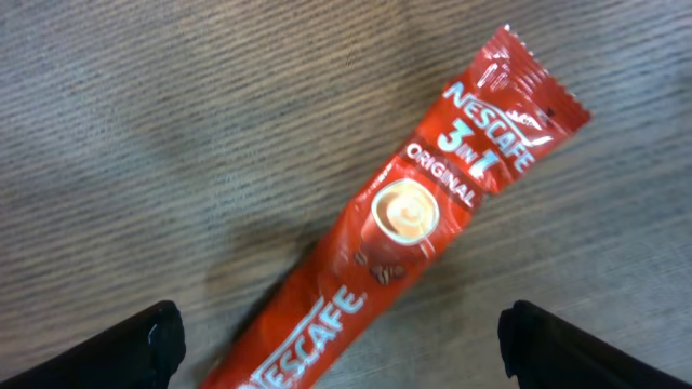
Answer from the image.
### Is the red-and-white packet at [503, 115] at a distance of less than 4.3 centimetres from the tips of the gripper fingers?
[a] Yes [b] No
[b] No

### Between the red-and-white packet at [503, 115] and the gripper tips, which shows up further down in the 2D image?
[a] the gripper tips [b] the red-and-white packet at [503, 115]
[a] the gripper tips

